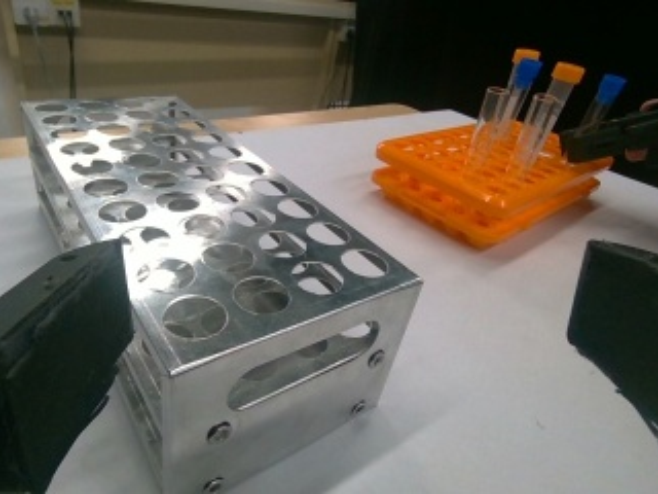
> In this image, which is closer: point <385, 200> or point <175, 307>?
point <175, 307>
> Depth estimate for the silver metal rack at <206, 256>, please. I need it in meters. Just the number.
0.162
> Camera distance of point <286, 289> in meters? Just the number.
0.155
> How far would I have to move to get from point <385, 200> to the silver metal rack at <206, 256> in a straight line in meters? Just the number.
0.264
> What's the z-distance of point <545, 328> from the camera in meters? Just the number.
0.287
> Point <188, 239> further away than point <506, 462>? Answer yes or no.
no
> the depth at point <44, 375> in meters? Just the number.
0.061
